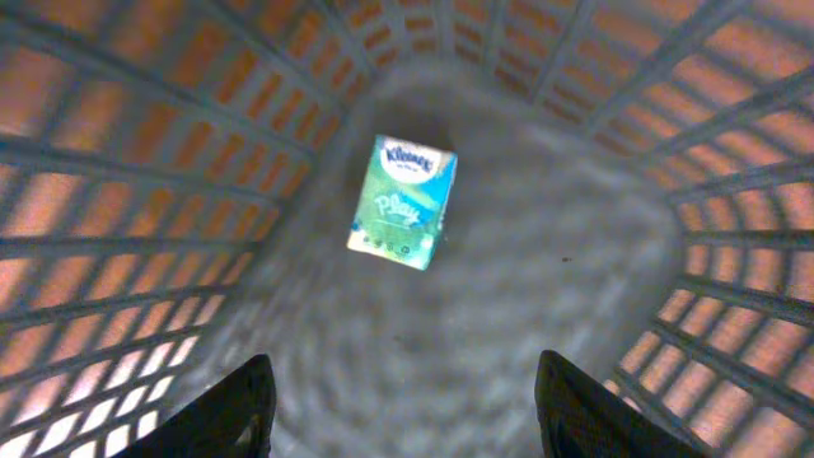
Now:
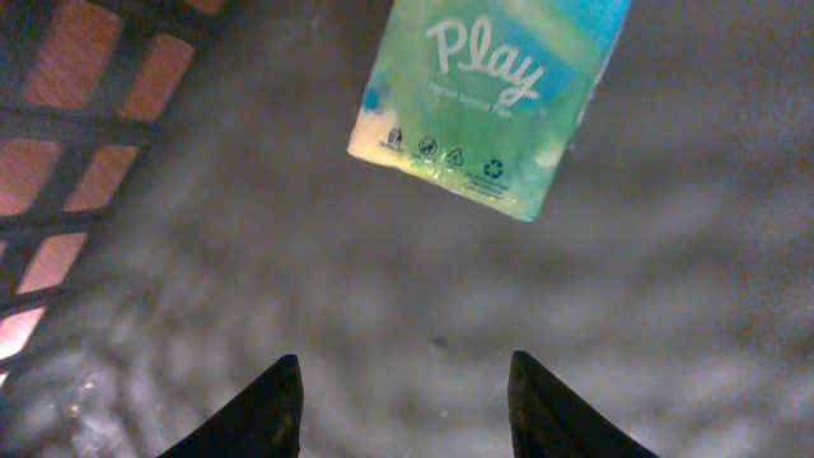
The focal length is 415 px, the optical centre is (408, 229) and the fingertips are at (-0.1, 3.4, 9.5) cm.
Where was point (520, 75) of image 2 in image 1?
[411, 213]
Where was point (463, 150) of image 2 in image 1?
[392, 243]
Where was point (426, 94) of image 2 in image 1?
[376, 223]
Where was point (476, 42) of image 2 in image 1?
[393, 203]
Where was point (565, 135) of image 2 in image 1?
[433, 234]
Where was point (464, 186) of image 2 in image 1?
[394, 257]
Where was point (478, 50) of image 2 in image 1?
[394, 206]
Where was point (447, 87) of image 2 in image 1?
[383, 220]
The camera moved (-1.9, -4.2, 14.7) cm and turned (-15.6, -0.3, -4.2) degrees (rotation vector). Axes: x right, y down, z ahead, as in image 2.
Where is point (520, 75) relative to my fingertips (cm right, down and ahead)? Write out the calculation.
In image 1: (411, 213)
Lens distortion: small
Corrected for the turn = (411, 213) rotated by (15.6, 0.3, 4.2) degrees = (419, 96)
Disparity in x = 419 − 520 = -101 px
Pixels from centre = 419 − 408 = 11 px
Depth = (focal length × move right − pixels from centre × move ahead) ÷ disparity = (415 × (-1.9) − 11 × 14.7) ÷ (-101) = (-788.5 − 161.7) ÷ (-101) = -950.2 ÷ (-101) = 9.4 cm
Right of the camera = (x − centre x) × depth ÷ focal length = (520 − 408) × 9.4 ÷ 415 = 2.5 cm
Down from the camera = (y − centre y) × depth ÷ focal length = (75 − 229) × 9.4 ÷ 415 = -3.5 cm
From the fingertips = (right, down, depth) − fingertips = (2.5, -3.5, 9.4) − (-0.1, 3.4, 9.5) = (2.6, -6.9, -0.1) cm
Between the fingers? no
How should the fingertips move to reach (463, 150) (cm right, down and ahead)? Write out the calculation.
In image 1: (392, 243)
Lens distortion: small
Corrected for the turn = (392, 243) rotated by (15.6, 0.3, 4.2) degrees = (397, 127)
Disparity in x = 397 − 463 = -66 px
Pixels from centre = 397 − 408 = -11 px
Depth = (focal length × move right − pixels from centre × move ahead) ÷ disparity = (415 × (-1.9) − (-11) × 14.7) ÷ (-66) = (-788.5 − (-161.7)) ÷ (-66) = -626.8 ÷ (-66) = 9.5 cm
Right of the camera = (x − centre x) × depth ÷ focal length = (463 − 408) × 9.5 ÷ 415 = 1.3 cm
Down from the camera = (y − centre y) × depth ÷ focal length = (150 − 229) × 9.5 ÷ 415 = -1.8 cm
From the fingertips = (right, down, depth) − fingertips = (1.3, -1.8, 9.5) − (-0.1, 3.4, 9.5) = (1.4, -5.2, 0.0) cm
Between the fingers? no
